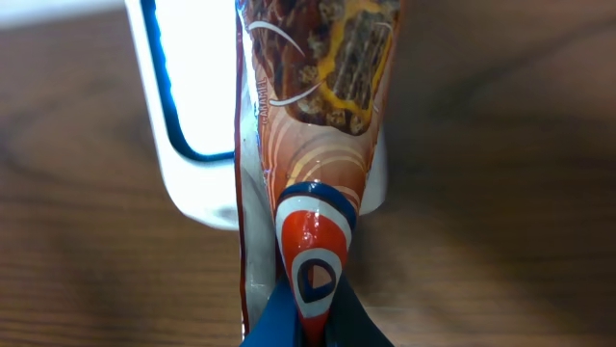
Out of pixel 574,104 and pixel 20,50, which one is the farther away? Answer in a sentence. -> Comparing pixel 20,50 and pixel 574,104, the more distant object is pixel 20,50.
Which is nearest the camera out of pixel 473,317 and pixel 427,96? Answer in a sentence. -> Pixel 473,317 and pixel 427,96 differ in depth, and the closer of them is pixel 473,317.
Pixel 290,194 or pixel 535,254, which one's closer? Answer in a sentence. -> Looking at pixel 535,254 and pixel 290,194, the camera sits closer to pixel 290,194.
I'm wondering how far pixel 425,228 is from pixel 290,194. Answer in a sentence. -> Pixel 425,228 lies at a distance from pixel 290,194 of about 12.0 centimeters.
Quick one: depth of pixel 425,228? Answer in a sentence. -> The distance from the camera to pixel 425,228 comes out to 16.3 centimeters.
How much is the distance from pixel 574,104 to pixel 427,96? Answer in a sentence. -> The straight-line distance between pixel 574,104 and pixel 427,96 is 7.3 centimeters.
